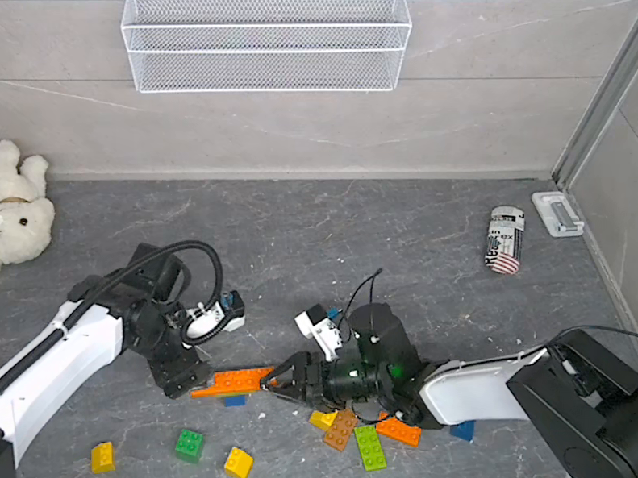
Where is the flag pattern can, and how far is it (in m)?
(505, 221), 1.111 m
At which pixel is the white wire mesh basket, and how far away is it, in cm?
(353, 45), 95.5 cm
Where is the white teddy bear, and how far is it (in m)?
(14, 211), 1.053 m
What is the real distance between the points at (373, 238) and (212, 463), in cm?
51.3
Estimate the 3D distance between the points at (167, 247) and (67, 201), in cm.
61.7
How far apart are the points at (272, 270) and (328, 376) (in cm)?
31.1
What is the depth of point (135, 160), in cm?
124.8
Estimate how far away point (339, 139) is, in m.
1.20
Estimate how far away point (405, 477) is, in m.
0.85
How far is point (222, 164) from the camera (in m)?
1.25
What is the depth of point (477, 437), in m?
0.89
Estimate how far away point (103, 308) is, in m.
0.60
